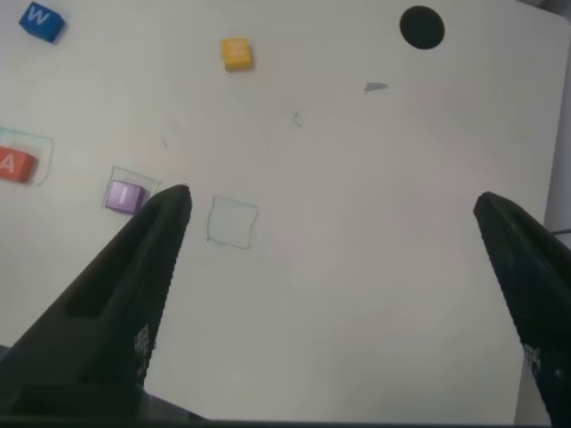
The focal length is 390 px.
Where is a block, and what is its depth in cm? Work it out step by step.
Position in the image: (11, 165)
Endpoints: (7, 178), (16, 150)
Apparent size = √((16 − 7)² + (178 − 150)²) = 29 px
Physical size ≈ 3.0 cm
Distance = focal length × physical size ÷ apparent size = 390 × 3.0 ÷ 29 = 40.3 cm
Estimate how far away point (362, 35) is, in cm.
46.8
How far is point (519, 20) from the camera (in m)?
0.498
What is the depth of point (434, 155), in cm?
45.9
